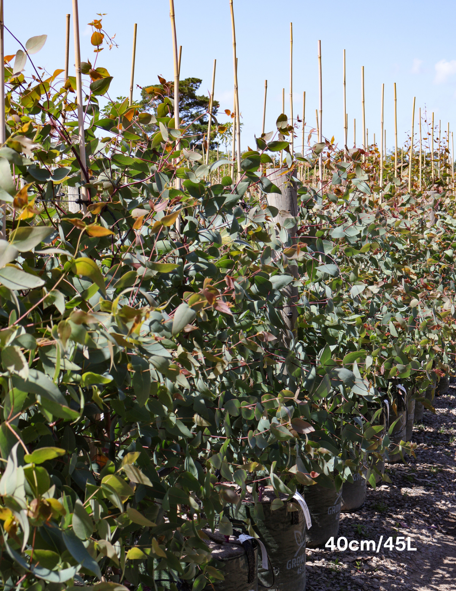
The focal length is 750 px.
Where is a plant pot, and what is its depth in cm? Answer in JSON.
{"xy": [322, 513], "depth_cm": 365.1}
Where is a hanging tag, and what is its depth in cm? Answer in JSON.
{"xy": [304, 509], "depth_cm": 280.5}
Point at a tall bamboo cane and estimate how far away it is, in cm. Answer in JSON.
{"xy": [319, 114], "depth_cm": 398.7}
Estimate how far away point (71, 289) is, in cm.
201.1
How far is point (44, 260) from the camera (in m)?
2.132
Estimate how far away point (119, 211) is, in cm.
224.4
